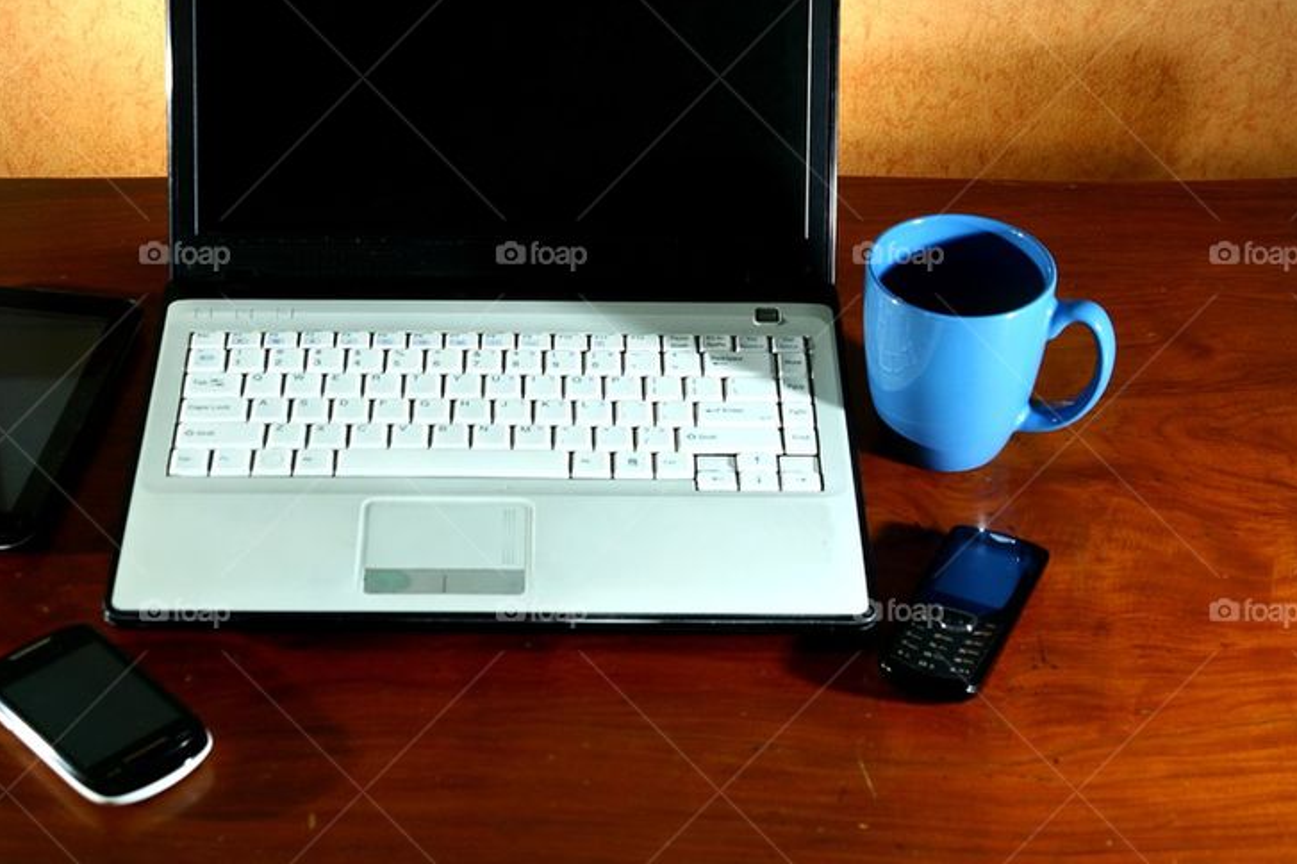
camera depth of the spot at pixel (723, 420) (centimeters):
126
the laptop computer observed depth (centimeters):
132
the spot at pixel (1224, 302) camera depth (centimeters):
139
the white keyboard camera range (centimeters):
126
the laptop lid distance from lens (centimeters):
131
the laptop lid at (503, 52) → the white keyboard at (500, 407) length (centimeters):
18
